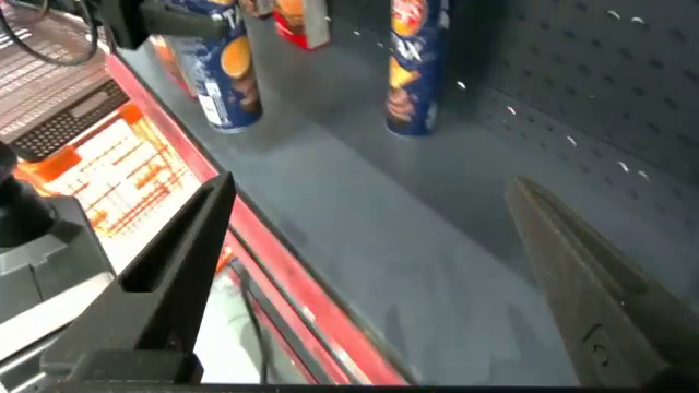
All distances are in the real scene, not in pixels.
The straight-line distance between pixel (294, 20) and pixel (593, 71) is 427 mm.
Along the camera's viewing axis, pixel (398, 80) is 393 mm out.
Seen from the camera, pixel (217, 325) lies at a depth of 1279 mm.
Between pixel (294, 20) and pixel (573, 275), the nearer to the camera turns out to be pixel (573, 275).
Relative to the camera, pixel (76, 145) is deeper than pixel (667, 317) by 632 mm.
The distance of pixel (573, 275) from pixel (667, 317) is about 19 mm.
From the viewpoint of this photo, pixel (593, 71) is 355 mm away.
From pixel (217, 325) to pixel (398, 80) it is 1184 mm.
